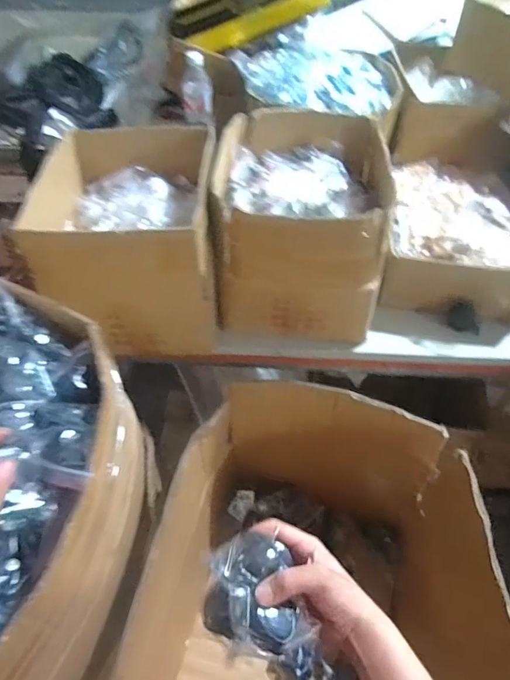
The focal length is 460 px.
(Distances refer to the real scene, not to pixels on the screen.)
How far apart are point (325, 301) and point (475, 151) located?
479 millimetres

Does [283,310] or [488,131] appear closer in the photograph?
[283,310]

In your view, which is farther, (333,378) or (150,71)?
(150,71)

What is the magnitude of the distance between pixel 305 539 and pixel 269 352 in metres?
0.351

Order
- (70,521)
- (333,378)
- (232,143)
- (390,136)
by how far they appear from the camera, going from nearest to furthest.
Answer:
(70,521) → (232,143) → (390,136) → (333,378)

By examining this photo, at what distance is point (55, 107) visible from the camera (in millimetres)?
1206

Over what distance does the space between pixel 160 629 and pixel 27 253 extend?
0.690m

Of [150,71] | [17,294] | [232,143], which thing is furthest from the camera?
[150,71]

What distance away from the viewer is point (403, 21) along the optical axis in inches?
41.72

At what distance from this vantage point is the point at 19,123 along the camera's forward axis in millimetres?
1240

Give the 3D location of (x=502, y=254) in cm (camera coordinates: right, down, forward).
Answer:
(40.3, -13.8, 74.0)

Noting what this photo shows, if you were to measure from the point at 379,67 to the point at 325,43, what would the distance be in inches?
7.31

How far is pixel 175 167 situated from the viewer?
0.921 metres

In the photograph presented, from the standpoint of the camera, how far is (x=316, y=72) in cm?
88.6

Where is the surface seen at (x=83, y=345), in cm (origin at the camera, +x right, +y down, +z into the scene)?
(-18.5, 0.6, 49.3)

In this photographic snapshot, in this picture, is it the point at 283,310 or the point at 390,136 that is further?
the point at 390,136

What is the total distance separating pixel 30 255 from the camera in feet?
1.874

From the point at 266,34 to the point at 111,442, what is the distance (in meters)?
1.060

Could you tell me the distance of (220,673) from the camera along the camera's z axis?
818 millimetres

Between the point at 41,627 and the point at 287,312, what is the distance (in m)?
0.497

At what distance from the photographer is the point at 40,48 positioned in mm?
1307

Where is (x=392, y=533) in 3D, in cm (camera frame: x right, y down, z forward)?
(27.6, 38.9, 91.5)

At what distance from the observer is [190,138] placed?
902mm
